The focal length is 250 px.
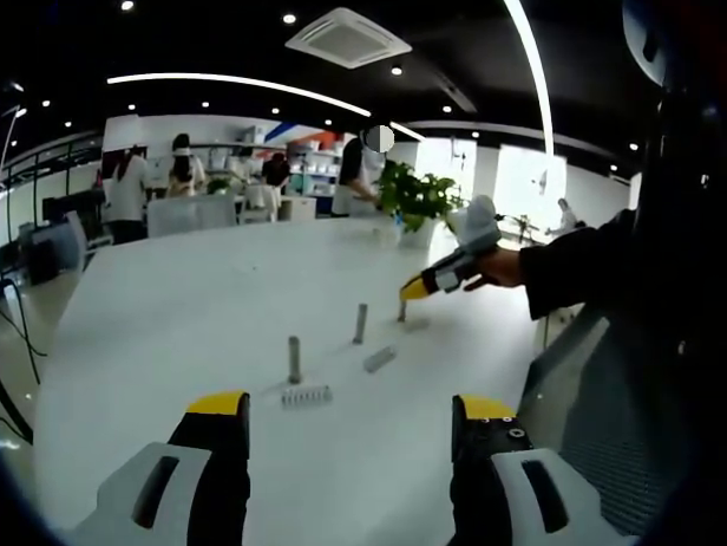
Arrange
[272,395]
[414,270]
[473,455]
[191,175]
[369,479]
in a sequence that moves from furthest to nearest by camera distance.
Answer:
[191,175] > [414,270] > [272,395] > [369,479] > [473,455]

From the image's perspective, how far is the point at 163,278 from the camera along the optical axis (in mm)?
442

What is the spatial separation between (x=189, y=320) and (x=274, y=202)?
2.761 metres

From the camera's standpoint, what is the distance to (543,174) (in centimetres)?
347.2

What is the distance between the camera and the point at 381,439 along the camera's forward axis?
198 mm

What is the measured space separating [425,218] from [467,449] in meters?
0.919

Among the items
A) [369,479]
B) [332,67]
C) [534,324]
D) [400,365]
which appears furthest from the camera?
[332,67]

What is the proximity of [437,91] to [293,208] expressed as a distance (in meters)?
3.241

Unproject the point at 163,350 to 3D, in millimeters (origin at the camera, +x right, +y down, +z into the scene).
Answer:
(-268, 102, 244)

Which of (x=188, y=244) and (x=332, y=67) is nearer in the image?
(x=188, y=244)

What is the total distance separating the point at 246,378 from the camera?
0.802ft

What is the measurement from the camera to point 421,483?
151mm

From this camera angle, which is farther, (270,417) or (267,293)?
(267,293)

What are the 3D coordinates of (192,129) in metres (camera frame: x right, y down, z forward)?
(-3.112, -2.685, 3.253)

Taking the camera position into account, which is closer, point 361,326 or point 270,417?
point 270,417

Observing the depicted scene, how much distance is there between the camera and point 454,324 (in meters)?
0.426

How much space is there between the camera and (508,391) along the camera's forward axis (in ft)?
0.868

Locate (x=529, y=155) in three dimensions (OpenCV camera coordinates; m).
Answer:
(3.172, -2.259, 3.624)

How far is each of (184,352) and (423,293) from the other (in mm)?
355

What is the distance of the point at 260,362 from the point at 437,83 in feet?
14.691

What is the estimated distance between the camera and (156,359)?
22.5cm

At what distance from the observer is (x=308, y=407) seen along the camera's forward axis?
225mm

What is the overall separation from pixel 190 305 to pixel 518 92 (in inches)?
180.97
